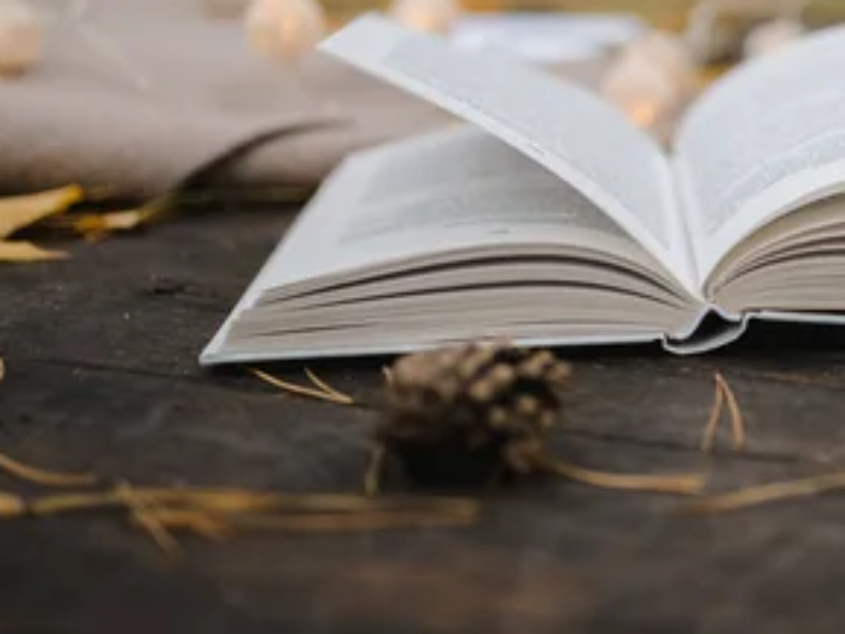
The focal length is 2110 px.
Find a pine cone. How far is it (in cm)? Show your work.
Location: (472, 410)
Opposite edges: (381, 425), (562, 387)
Size in the image = sqrt((562 - 381)**2 + (425 - 387)**2) = 185 px
Physical size ~ 4.7 cm
Distance = focal length * physical size / size in the image = 2110 * 4.7 / 185 = 53.6 cm
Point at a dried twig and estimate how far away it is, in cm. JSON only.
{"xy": [840, 486], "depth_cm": 54.2}
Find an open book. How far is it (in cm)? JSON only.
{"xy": [703, 211], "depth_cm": 67.6}
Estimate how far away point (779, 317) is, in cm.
62.5
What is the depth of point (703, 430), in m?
0.57
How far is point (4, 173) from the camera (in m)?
0.78
